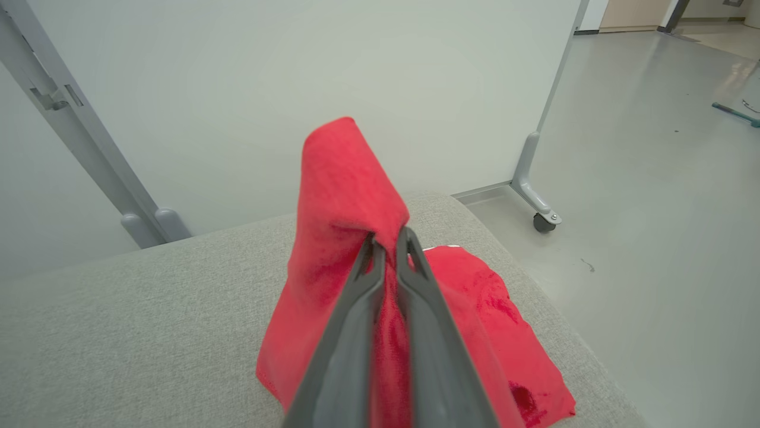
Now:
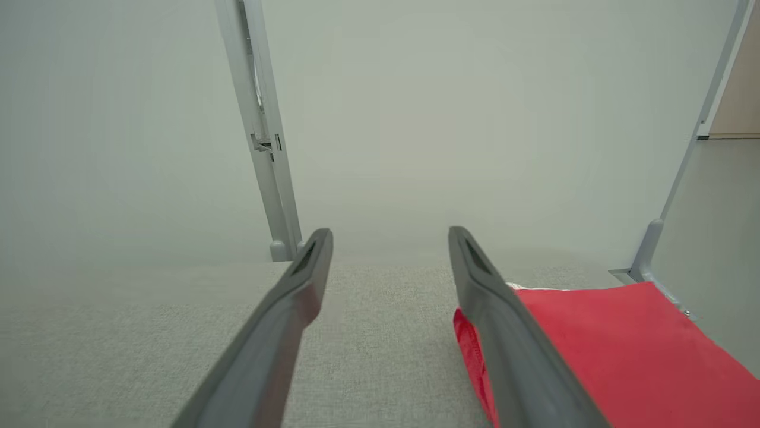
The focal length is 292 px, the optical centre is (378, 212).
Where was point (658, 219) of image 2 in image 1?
[534, 132]
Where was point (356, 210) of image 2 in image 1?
[215, 165]
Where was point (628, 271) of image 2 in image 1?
[510, 182]
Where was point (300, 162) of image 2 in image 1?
[117, 117]
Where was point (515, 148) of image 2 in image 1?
[387, 72]
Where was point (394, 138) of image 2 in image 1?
[236, 72]
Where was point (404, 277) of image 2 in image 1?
[242, 263]
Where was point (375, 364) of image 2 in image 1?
[184, 394]
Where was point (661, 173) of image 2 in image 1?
[536, 86]
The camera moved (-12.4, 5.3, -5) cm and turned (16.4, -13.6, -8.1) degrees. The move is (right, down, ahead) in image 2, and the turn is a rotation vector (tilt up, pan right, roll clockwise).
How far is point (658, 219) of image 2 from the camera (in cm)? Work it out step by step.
In image 1: (534, 132)
Lens distortion: too large to triangulate
Estimated depth ≈ 76.0 cm
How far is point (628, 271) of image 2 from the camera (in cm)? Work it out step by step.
In image 1: (510, 182)
Lens distortion: too large to triangulate
Estimated depth ≈ 83.4 cm
